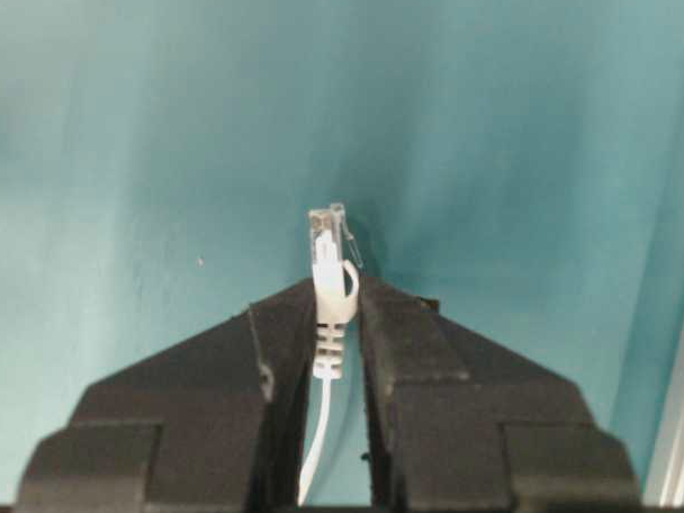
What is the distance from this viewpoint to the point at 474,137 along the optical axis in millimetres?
171

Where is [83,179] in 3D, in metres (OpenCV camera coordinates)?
(-0.062, -0.018, 0.175)

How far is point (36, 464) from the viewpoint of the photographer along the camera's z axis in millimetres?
71

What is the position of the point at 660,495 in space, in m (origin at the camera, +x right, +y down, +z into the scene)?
(0.074, 0.055, 0.167)

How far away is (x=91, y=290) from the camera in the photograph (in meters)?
0.18

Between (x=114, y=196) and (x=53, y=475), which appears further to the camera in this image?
(x=114, y=196)

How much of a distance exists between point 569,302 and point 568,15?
0.07m

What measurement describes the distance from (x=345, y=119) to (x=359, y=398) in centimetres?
6.7

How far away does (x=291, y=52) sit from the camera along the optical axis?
17.1 centimetres

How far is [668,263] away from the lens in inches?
6.71

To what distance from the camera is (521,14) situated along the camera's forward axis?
169 mm

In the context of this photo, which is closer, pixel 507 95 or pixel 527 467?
pixel 527 467

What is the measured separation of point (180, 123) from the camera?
0.17 meters

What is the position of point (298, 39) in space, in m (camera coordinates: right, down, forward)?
(-0.010, -0.050, 0.171)

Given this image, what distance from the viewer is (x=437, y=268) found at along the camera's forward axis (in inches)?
6.82

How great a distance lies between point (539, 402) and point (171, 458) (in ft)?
0.13

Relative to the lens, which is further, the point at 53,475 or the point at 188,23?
the point at 188,23

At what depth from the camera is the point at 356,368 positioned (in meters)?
0.18

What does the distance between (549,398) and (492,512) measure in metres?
0.02

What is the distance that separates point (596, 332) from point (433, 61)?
7.4 centimetres
